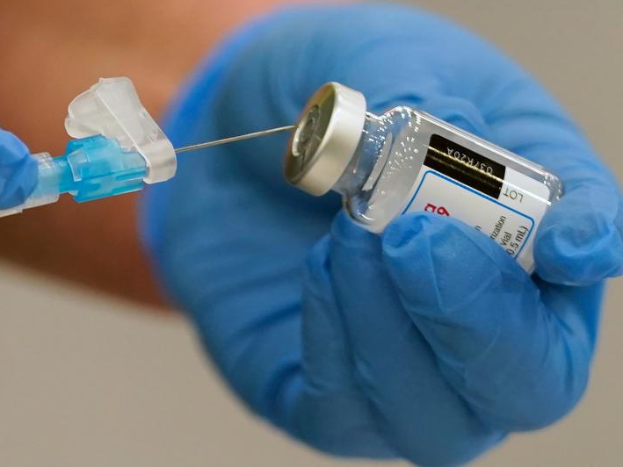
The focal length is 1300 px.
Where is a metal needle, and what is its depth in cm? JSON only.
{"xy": [235, 139], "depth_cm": 24.5}
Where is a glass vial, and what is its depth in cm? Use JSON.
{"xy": [416, 169], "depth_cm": 22.5}
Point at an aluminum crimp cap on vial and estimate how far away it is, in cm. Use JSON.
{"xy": [325, 138], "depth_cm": 22.1}
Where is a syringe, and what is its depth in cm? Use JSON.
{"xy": [55, 179], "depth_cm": 22.9}
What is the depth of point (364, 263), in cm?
23.7
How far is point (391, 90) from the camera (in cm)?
25.7
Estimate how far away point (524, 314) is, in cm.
23.5
